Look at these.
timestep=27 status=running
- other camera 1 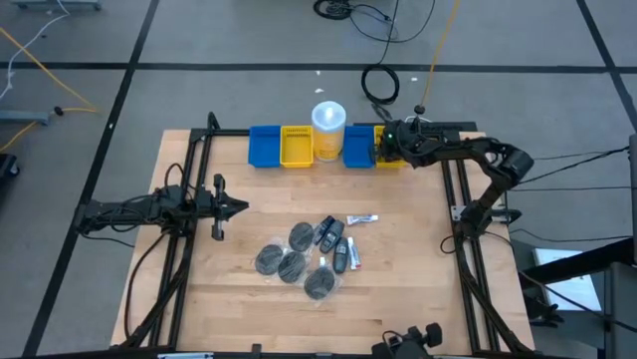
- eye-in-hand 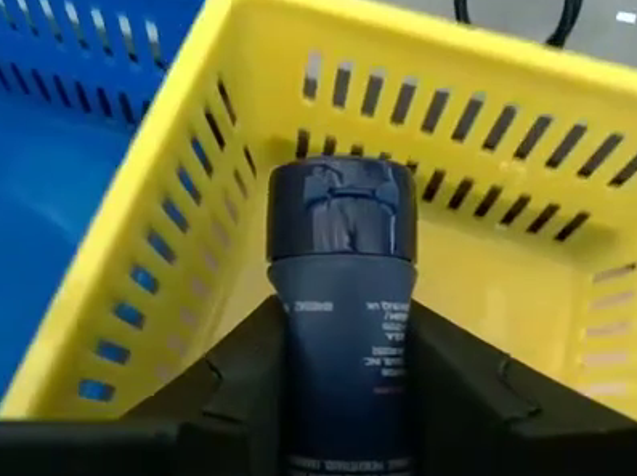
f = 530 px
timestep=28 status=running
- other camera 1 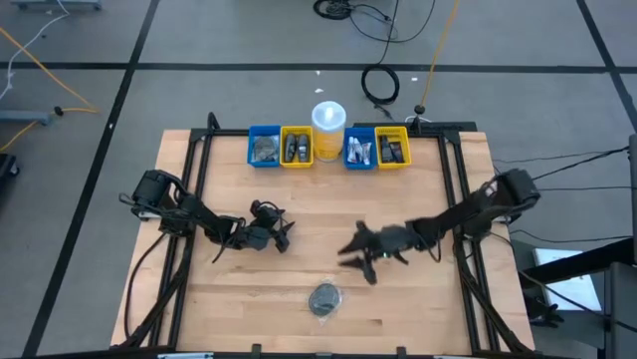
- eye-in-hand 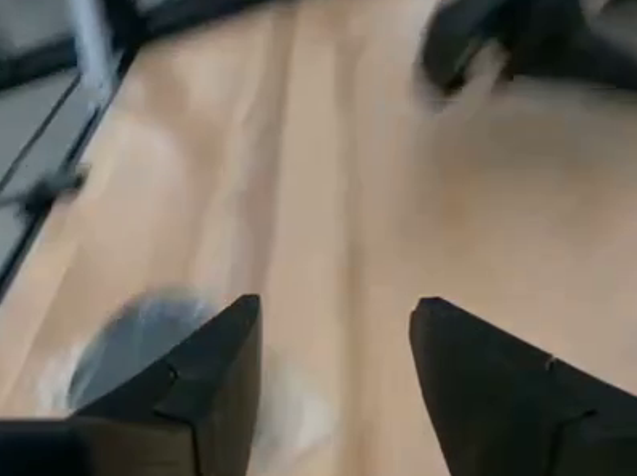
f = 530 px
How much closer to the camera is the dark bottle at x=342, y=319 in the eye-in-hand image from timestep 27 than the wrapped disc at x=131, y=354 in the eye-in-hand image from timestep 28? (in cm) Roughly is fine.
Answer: 18 centimeters
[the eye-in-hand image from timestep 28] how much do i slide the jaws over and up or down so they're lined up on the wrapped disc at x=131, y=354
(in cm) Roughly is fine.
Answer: left: 9 centimeters; down: 10 centimeters
